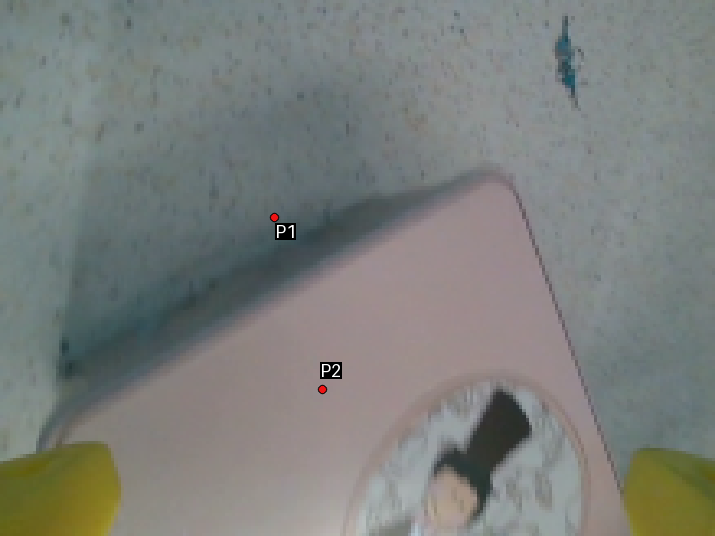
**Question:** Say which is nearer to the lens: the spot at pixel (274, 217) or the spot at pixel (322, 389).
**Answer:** The spot at pixel (322, 389).

